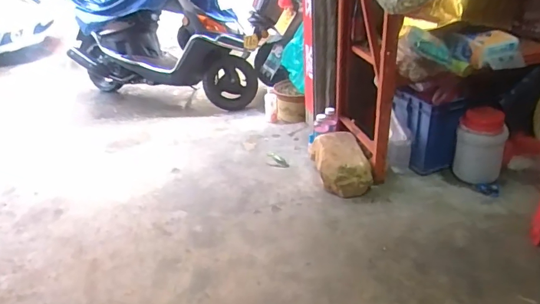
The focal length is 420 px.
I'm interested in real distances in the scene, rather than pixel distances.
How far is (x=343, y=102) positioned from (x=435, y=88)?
1.423 ft

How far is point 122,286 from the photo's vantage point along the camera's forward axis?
1358 mm

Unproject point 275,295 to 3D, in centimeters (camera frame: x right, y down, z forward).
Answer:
(1.7, 44.1, 129.3)

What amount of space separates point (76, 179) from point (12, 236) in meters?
0.437

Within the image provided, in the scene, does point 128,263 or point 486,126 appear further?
point 486,126

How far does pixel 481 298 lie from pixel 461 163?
68.3 cm

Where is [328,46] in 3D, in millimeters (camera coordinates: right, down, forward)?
(277, -503, 2012)

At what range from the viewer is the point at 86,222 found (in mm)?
1705

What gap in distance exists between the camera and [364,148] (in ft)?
6.254

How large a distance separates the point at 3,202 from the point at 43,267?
1.969 ft

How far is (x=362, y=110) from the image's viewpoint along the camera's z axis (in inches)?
79.81

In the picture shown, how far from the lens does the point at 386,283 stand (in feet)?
4.382

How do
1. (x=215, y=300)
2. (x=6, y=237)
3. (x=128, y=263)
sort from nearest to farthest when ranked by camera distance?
(x=215, y=300) < (x=128, y=263) < (x=6, y=237)

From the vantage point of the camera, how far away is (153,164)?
214.1 cm

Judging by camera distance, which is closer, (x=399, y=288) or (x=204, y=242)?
(x=399, y=288)

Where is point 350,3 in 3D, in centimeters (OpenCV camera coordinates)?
(35.3, -65.0, 184.8)

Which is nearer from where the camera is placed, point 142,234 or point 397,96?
point 142,234

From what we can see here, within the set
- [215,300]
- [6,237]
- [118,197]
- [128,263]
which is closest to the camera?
[215,300]

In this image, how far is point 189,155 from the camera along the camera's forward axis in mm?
2200

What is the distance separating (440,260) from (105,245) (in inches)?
46.65

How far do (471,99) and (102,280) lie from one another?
158.0 centimetres

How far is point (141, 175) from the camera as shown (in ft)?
6.719

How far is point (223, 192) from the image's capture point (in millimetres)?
1835
